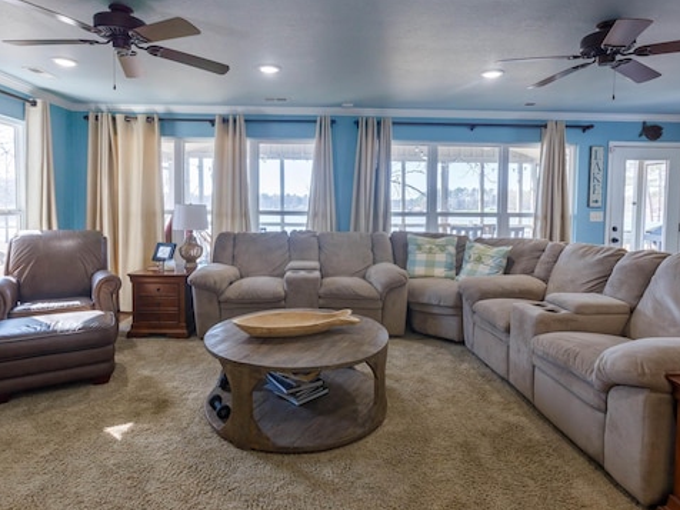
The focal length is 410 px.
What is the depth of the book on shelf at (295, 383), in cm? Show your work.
Edges: (265, 379), (325, 386)
Physical size: about 37.7 cm
Apparent size = sqrt((325 - 265)^2 + (386 - 379)^2) = 60 px
Depth = focal length * physical size / apparent size = 410 * 37.7 / 60 = 257.6 cm
